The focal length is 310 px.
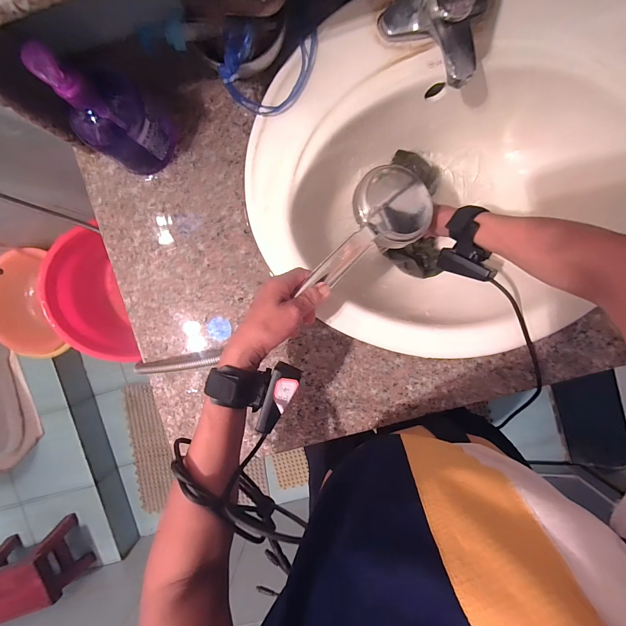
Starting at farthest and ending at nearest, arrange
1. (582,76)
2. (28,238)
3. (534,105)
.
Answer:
(28,238) → (534,105) → (582,76)

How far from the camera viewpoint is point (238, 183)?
1.369 feet

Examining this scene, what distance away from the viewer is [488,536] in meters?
0.17

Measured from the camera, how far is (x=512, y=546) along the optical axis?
0.16m

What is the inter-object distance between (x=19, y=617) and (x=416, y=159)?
6.199 ft

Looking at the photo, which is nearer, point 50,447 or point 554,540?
point 554,540

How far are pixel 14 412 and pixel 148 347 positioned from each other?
139.6cm

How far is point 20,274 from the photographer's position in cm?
99.2

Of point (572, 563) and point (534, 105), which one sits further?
point (534, 105)

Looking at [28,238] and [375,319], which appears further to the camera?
[28,238]

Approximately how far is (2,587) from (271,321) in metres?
1.59

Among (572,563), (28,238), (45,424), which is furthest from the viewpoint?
(45,424)

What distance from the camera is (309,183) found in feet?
1.34

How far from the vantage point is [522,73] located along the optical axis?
408 mm

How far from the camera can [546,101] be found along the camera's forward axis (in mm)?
415

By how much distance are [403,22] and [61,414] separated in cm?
162.3

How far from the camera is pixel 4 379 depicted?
126.7 cm

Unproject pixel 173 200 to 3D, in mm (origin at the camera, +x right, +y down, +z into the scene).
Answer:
(-192, -155, 423)

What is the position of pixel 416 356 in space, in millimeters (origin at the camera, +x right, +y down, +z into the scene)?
(142, 59, 420)

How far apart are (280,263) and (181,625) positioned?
346 mm

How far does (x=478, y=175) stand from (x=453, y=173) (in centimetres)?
4.0

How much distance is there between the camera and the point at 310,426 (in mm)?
438

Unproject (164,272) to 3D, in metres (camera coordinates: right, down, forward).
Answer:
(-0.209, -0.057, 0.430)
